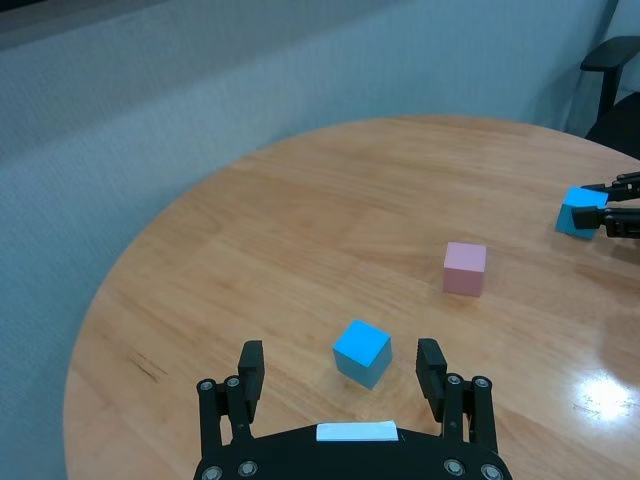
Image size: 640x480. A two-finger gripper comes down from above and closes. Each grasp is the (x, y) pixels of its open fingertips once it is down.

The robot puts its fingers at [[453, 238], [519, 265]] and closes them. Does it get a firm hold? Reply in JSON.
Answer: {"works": false, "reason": "misses"}

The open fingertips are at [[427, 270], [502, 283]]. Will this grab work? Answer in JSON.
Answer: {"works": true}

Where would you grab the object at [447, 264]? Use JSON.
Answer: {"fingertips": [[431, 271], [497, 280]]}

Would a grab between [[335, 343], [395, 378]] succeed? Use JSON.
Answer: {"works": true}

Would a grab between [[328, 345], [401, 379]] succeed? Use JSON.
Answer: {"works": true}

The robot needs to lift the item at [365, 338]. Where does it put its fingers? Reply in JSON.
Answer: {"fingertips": [[347, 408], [381, 319]]}

